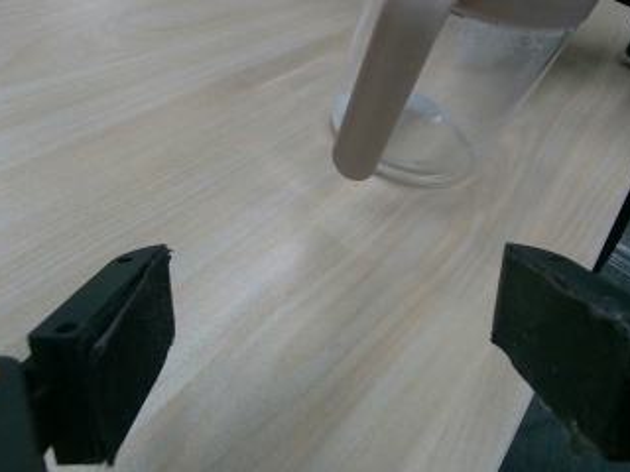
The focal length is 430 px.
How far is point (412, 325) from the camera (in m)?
0.149
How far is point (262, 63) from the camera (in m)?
0.236
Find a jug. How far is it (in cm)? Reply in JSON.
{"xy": [449, 58], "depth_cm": 14.6}
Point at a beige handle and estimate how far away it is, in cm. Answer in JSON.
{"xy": [410, 22], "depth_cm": 11.7}
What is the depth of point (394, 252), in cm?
16.9
